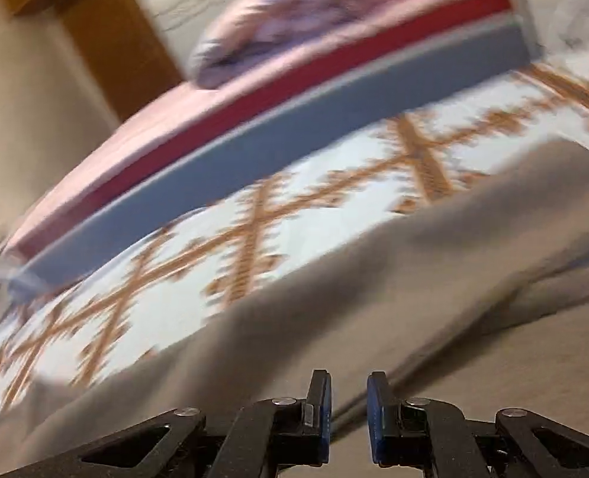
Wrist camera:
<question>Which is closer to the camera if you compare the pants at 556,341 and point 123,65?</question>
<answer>pants at 556,341</answer>
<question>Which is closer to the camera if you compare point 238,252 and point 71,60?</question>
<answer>point 238,252</answer>
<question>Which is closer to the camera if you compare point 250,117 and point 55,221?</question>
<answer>point 250,117</answer>
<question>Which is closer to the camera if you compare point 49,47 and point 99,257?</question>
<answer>point 99,257</answer>
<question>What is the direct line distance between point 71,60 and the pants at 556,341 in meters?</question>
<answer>4.88</answer>
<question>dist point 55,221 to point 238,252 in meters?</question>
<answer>1.16</answer>
